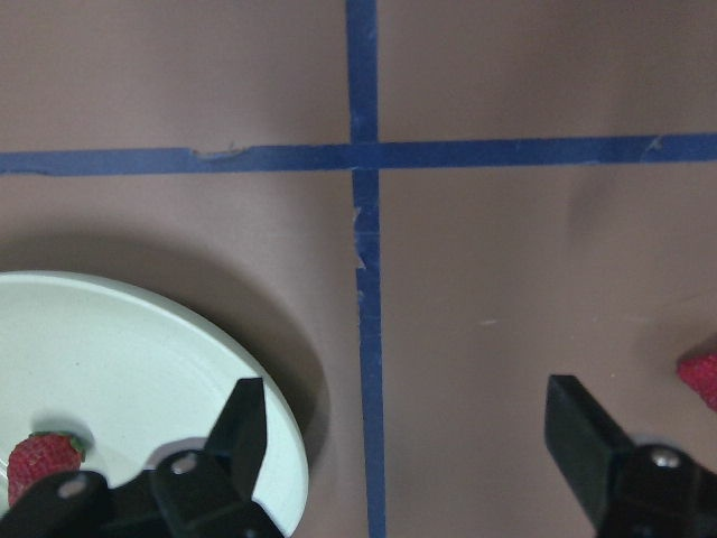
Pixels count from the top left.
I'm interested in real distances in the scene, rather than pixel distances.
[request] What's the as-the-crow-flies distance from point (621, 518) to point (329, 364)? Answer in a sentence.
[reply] I get 16.4 centimetres.
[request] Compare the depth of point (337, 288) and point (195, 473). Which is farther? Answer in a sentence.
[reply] Point (337, 288) is deeper.
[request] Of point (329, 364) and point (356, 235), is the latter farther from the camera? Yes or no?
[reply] No.
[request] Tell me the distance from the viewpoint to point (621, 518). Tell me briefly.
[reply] Looks like 7.9 centimetres.
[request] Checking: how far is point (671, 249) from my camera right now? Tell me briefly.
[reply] 19.7 centimetres.
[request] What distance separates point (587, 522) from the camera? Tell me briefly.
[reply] 27.9 centimetres or so.
